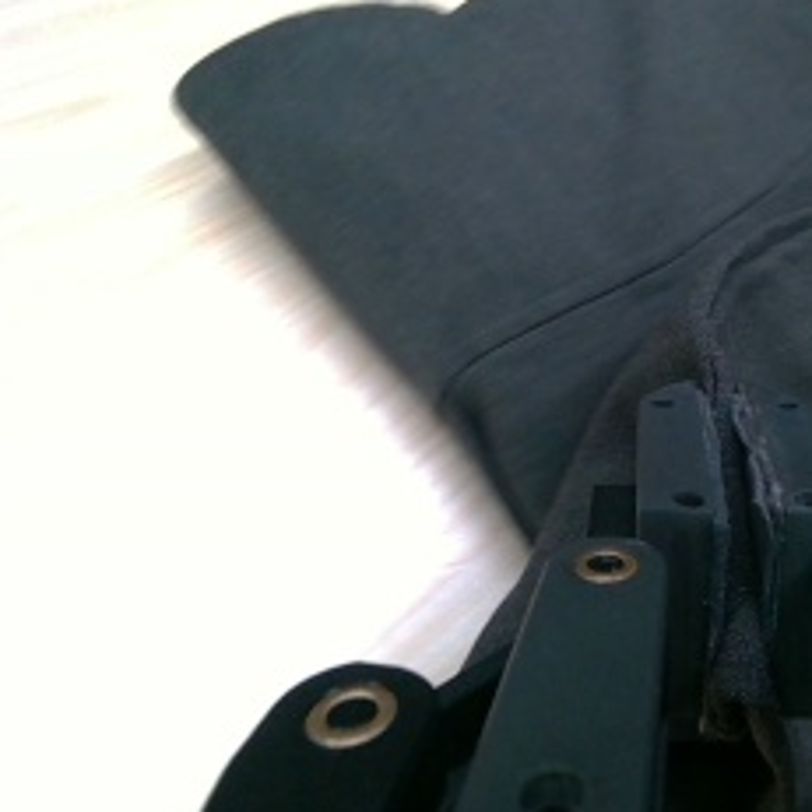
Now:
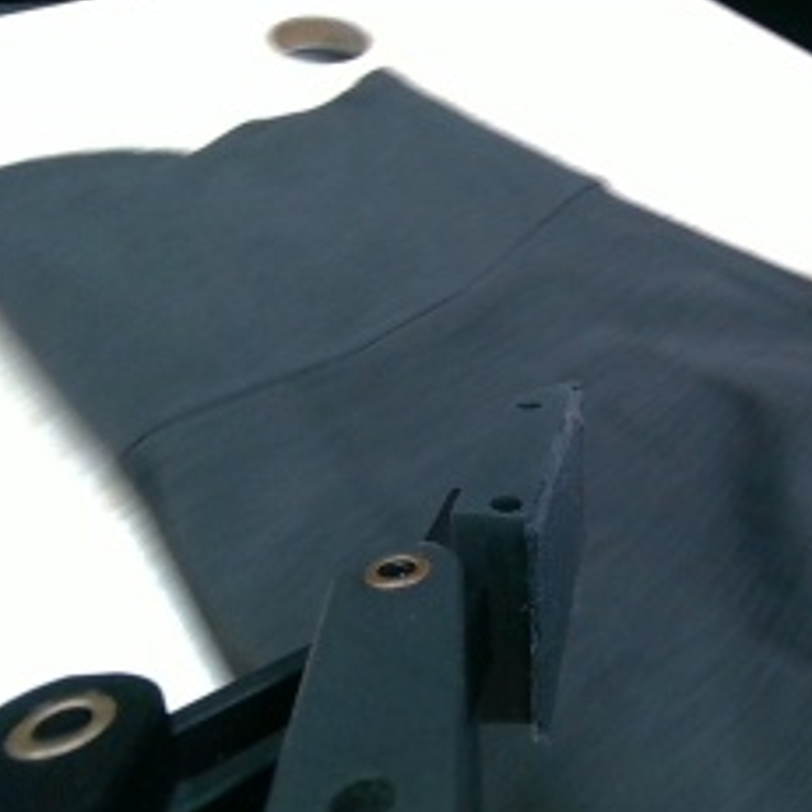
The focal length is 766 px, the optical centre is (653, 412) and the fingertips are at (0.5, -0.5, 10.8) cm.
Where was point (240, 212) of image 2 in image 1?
[517, 78]
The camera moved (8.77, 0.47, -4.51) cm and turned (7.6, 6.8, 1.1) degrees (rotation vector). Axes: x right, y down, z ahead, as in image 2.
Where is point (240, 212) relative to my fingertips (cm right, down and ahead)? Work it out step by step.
In image 1: (517, 78)
Lens distortion: small
Corrected for the turn = (517, 78) rotated by (-7.6, -6.8, -1.1) degrees = (424, 189)
Disparity in x = 424 - 240 = 184 px
Pixels from centre = 424 - 653 = -229 px
Depth = (focal length * move right - pixels from centre * move ahead) / disparity = (766 * 8.77 - (-229) * (-4.51)) / 184 = (6717.82 - 1032.79) / 184 = 5685.03 / 184 = 30.9 cm
Right of the camera = (x - centre x) * depth / focal length = (240 - 653) * 30.9 / 766 = -16.7 cm
Down from the camera = (y - centre y) * depth / focal length = (212 - 412) * 30.9 / 766 = -8.1 cm
From the fingertips = (right, down, depth) - fingertips = (-16.7, -8.1, 30.9) - (0.5, -0.5, 10.8) = (-17.2, -7.6, 20.1) cm
Would the fingertips close on that exact spot? no
